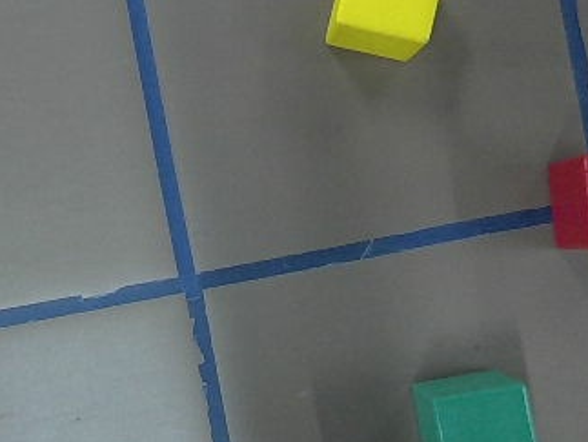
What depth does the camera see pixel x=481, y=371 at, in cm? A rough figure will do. 49
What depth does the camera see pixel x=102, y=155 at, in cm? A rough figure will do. 47
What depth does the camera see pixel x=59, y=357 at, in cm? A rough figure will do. 47
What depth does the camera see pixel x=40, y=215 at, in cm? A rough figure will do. 47
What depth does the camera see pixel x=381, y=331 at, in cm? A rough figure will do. 49
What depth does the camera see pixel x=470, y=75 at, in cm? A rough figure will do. 49
